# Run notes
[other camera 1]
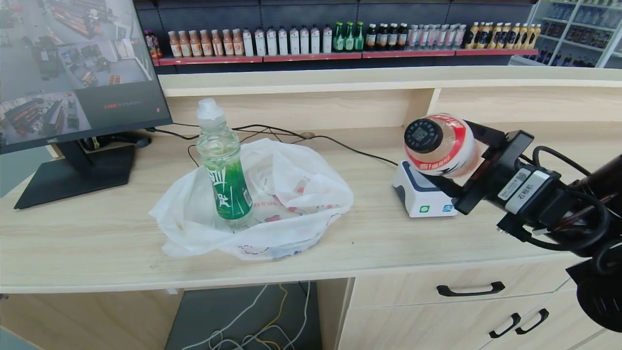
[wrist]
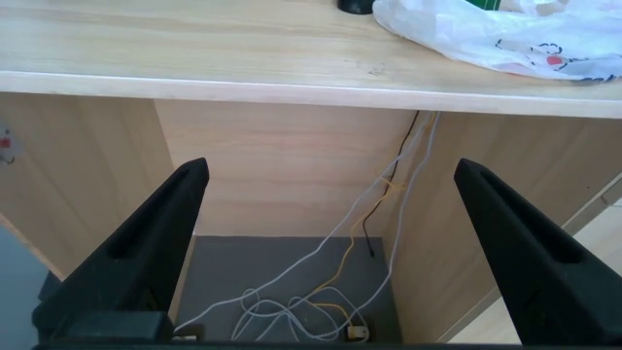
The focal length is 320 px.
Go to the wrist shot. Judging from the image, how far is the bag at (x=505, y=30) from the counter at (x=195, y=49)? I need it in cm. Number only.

28.0

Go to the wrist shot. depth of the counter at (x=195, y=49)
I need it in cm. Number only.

30.1

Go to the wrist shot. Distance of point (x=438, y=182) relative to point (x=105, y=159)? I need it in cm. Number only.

74.7

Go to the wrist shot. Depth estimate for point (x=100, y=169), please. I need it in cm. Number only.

60.2

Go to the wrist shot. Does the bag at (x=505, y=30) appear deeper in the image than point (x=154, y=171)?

No.

